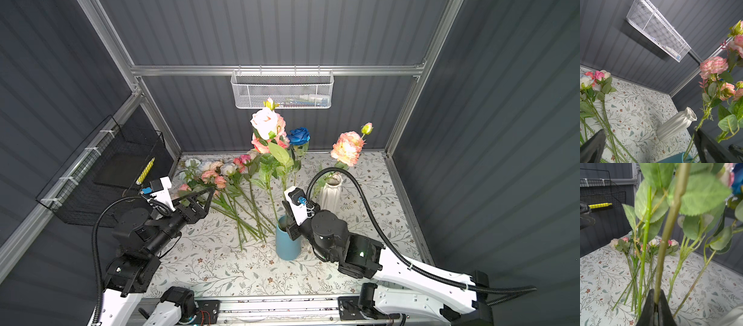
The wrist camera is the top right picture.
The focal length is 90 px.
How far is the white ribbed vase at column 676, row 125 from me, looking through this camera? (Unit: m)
Approx. 0.471 m
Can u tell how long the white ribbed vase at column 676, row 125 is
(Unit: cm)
Approx. 24.8 cm
